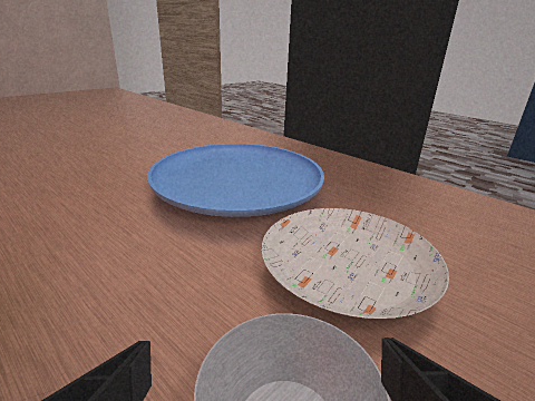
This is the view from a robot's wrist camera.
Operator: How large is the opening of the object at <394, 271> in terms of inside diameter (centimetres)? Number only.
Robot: 16.1
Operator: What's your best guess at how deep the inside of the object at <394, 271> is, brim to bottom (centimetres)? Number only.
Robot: 1.5
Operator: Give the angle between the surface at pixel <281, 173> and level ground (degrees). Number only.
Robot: 0
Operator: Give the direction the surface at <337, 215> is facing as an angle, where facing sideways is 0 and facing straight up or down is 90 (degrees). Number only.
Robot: 53
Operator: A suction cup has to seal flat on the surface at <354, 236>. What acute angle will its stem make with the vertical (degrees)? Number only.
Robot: 2
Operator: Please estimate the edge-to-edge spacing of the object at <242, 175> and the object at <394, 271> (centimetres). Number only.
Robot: 1.9
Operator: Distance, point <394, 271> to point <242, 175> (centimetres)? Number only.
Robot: 26.1
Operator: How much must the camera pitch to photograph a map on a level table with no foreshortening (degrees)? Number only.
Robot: 63
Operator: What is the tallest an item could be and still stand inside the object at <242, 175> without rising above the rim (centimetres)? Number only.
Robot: 1.6
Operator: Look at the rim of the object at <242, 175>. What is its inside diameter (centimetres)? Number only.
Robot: 23.0
